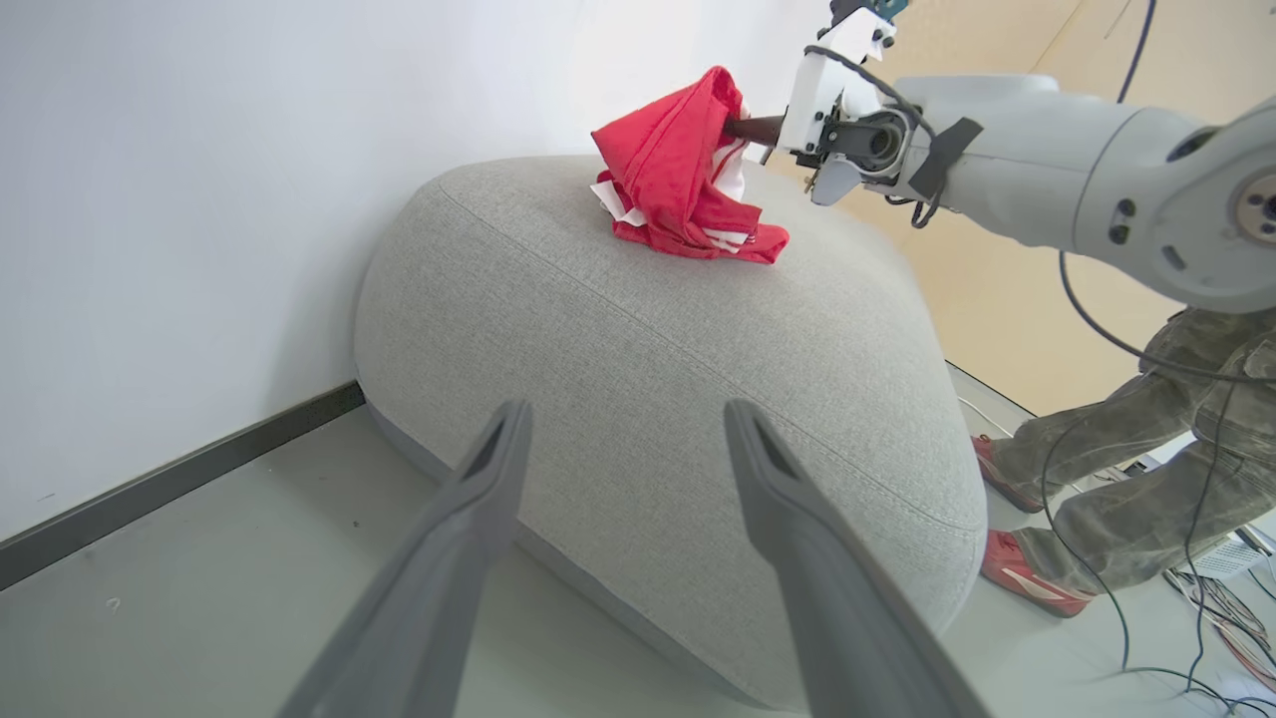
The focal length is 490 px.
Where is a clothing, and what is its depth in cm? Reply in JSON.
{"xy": [678, 169], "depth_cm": 36.8}
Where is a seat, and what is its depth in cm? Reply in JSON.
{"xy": [639, 329], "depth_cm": 36.0}
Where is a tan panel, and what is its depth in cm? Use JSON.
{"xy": [1007, 299], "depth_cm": 160.5}
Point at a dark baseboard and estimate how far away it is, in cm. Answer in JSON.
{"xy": [180, 479], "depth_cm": 43.4}
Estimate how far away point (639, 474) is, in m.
0.365
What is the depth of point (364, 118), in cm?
39.0
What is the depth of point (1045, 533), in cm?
82.4
